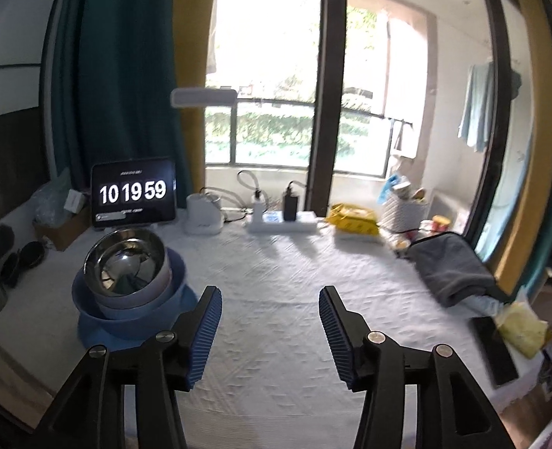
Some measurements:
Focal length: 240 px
(1) Which is the far one, the grey cloth or point (387,208)?
Solution: point (387,208)
(2) Work out how far point (452,127) is from point (250,149). [metres] Leave out the unit.
Solution: 2.044
(3) Can you see a power strip? Answer yes or no.
Solution: yes
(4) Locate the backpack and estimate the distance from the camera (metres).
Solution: backpack not visible
(5) I'm checking: point (362,102) further than 0.9 metres from the camera? Answer yes or no.
Solution: yes
